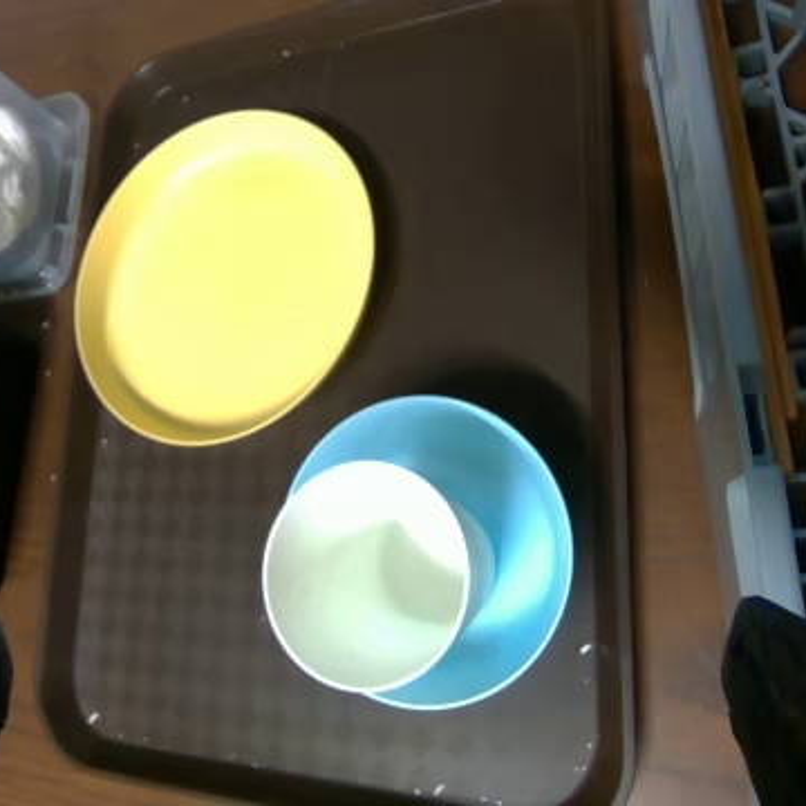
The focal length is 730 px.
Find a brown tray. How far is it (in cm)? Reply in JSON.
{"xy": [455, 88], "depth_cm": 36.8}
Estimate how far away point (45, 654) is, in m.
0.392
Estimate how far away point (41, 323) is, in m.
0.454
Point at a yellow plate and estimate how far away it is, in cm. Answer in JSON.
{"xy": [227, 267], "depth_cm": 40.1}
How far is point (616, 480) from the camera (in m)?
0.298
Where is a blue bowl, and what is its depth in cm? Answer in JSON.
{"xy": [435, 435], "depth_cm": 31.2}
